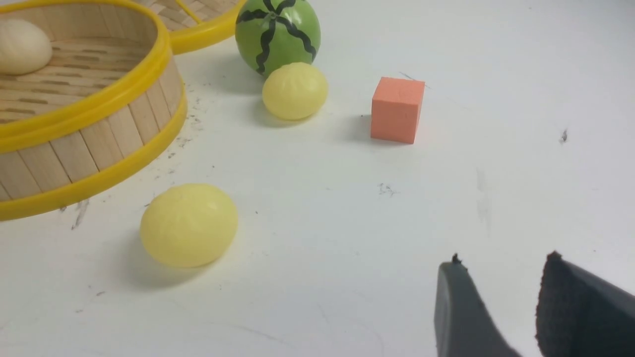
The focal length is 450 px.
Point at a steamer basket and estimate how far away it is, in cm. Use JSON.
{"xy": [93, 110], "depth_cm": 28.7}
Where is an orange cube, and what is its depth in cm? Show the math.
Location: (398, 98)
Edges: (390, 140), (400, 79)
Apparent span = sqrt((400 - 390)^2 + (140 - 79)^2) = 62 px
Real span ≈ 4.6 cm
Distance from the camera = focal length * real span / apparent span = 450 * 4.6 / 62 = 33.4 cm
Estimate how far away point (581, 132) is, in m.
0.344
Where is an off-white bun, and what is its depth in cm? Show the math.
Location: (25, 42)
Edges: (26, 21), (26, 73)
Apparent span = 73 - 21 = 52 px
Real span ≈ 4.4 cm
Distance from the camera = focal length * real span / apparent span = 450 * 4.4 / 52 = 38.1 cm
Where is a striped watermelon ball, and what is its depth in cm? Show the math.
Location: (276, 23)
Edges: (235, 38), (320, 38)
Apparent span = 320 - 235 = 85 px
Real span ≈ 7.2 cm
Distance from the camera = focal length * real span / apparent span = 450 * 7.2 / 85 = 38.1 cm
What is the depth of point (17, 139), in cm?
27.2
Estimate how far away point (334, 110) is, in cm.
37.9
